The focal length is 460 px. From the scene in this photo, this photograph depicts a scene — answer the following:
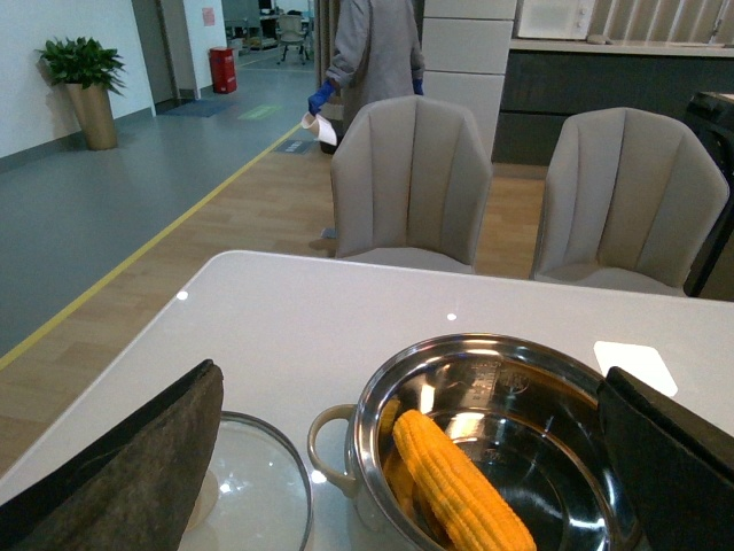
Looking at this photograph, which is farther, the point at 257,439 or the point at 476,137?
the point at 476,137

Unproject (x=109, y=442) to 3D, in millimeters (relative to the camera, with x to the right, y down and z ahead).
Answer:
(-41, 25, 72)

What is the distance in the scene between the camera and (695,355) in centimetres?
65.1

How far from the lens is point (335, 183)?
137.0cm

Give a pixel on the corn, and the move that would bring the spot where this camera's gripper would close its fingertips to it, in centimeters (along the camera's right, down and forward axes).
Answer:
(458, 487), offset (5.9, 12.9, 23.2)

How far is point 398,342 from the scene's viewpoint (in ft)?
2.171

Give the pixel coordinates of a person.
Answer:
[374, 52]

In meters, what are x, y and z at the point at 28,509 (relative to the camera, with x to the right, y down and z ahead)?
(-0.044, 0.030, 0.060)

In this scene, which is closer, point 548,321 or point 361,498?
point 361,498

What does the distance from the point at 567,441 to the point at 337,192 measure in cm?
108.9

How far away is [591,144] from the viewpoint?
4.129ft

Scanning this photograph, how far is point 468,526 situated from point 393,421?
108 mm

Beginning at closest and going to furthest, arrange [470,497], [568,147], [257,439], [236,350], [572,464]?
[470,497]
[572,464]
[257,439]
[236,350]
[568,147]

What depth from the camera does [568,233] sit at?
4.392 ft

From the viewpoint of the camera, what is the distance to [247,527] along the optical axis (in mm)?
420

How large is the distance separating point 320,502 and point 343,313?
1.050 ft

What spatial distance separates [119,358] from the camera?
2.030 feet

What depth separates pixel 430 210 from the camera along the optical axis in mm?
1454

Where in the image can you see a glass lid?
[254,487]

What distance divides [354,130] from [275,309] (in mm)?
804

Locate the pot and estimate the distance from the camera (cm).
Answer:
[379,395], 38.9 cm
